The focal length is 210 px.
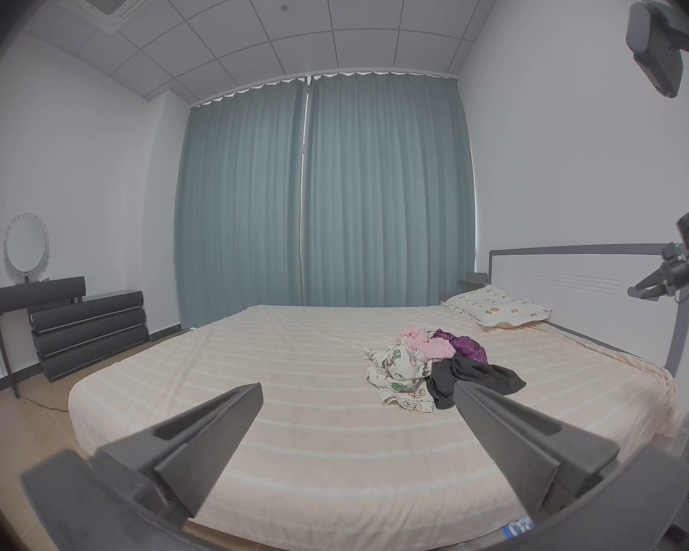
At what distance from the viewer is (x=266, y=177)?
77.83 inches

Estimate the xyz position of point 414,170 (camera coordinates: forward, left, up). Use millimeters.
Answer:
(1840, -669, 1022)

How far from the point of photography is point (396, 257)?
1.913 m

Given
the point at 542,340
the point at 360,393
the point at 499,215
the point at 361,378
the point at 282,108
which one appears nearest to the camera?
the point at 360,393

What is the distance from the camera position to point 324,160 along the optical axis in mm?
1908

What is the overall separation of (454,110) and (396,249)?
5.547 ft

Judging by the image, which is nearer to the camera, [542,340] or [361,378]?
[361,378]

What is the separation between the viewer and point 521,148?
1027mm

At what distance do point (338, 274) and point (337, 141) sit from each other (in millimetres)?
1314

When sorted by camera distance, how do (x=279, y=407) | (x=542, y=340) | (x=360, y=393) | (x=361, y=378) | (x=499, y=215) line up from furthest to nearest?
(x=499, y=215), (x=542, y=340), (x=361, y=378), (x=360, y=393), (x=279, y=407)

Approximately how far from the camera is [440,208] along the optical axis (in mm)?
1858

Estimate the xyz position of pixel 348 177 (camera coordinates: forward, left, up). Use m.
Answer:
(1.902, -0.030, 0.935)

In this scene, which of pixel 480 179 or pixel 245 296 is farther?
pixel 245 296

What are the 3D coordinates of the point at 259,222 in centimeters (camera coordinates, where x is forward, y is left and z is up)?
(202.2, 86.1, 53.9)

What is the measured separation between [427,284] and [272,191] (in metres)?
1.789

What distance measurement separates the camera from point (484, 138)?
4.807 ft

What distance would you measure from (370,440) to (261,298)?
195.7cm

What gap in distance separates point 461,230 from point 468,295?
2.579 feet

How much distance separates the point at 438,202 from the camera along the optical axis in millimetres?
1849

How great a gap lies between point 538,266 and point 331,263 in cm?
163.6

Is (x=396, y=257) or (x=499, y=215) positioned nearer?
(x=499, y=215)

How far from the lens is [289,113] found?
6.238 feet

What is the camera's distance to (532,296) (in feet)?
3.282
